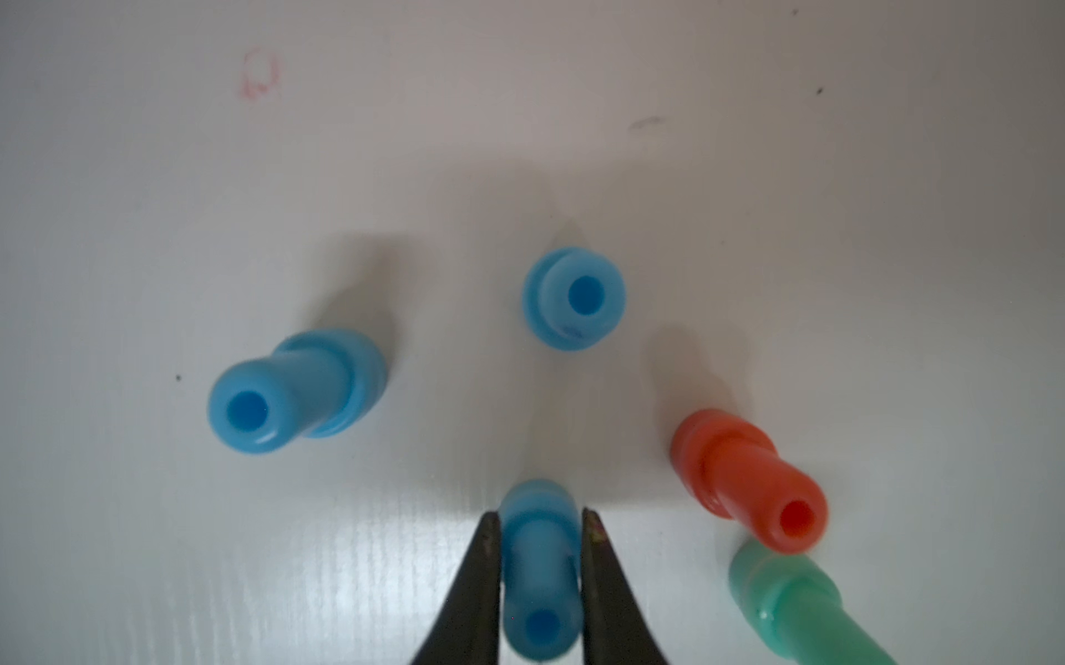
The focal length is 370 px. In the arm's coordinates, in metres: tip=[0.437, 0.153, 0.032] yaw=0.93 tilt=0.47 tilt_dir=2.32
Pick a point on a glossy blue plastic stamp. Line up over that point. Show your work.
Glossy blue plastic stamp: pixel (539, 576)
Where the gripper would land: (543, 538)
Offset right in the image: about -0.002 m
Offset up in the image: about -0.001 m
Image right, in the arm's axes = (cos(yaw), sin(yaw)) = (cos(0.93), sin(0.93)) = (0.598, 0.802)
Image up, in the arm's axes = (-sin(yaw), cos(yaw)) = (-0.802, 0.598)
Move = offset right * image right + offset up * image up = -0.002 * (0.598, 0.802) + (-0.001) * (-0.802, 0.598) = (0.000, -0.002) m
Goal = tip + move = (0.437, 0.153) + (0.000, -0.002) = (0.437, 0.151) m
Distance to move = sqrt(0.000^2 + (-0.002)^2) = 0.002 m
Already lined up (within 0.02 m)? 0.002 < 0.02, so yes
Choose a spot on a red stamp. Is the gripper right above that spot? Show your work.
Red stamp: pixel (746, 477)
Where the gripper would land: (543, 538)
Offset right in the image: about 0.051 m
Offset up in the image: about 0.015 m
Image right, in the arm's axes = (cos(yaw), sin(yaw)) = (cos(0.93), sin(0.93)) = (0.598, 0.802)
Image up, in the arm's axes = (-sin(yaw), cos(yaw)) = (-0.802, 0.598)
Move = offset right * image right + offset up * image up = 0.051 * (0.598, 0.802) + 0.015 * (-0.802, 0.598) = (0.018, 0.050) m
Goal = tip + move = (0.437, 0.153) + (0.018, 0.050) = (0.455, 0.203) m
Distance to move = sqrt(0.018^2 + 0.050^2) = 0.053 m
Lined up (within 0.02 m)? 0.053 >= 0.02, so no
